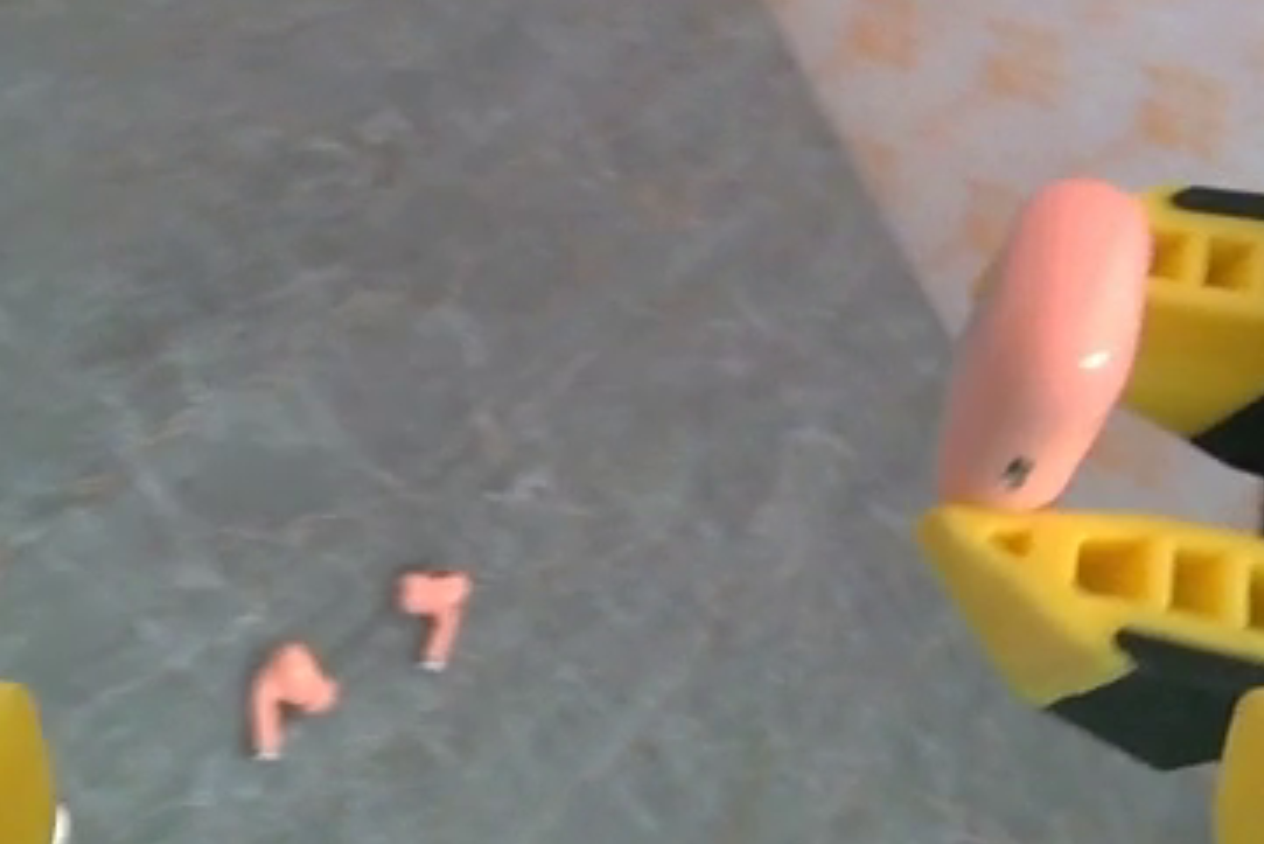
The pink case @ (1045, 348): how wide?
2.6 cm
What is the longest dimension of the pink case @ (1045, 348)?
5.3 cm
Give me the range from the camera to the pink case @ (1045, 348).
20.0 cm
